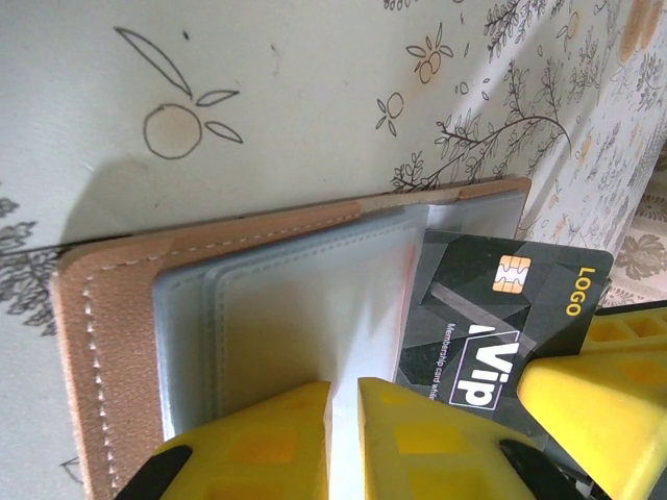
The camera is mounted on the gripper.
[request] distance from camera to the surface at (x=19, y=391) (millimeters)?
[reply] I'd say 55 millimeters.
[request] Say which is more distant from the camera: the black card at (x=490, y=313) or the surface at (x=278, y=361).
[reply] The black card at (x=490, y=313) sits farther back.
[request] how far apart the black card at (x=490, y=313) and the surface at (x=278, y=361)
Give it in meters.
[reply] Approximately 0.064 meters.
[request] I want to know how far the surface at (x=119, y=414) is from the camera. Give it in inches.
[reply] It's roughly 2.5 inches from the lens.
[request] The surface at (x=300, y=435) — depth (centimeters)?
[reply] It's roughly 6.6 centimeters from the lens.
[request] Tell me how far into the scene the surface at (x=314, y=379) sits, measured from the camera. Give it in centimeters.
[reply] Around 9.1 centimeters.
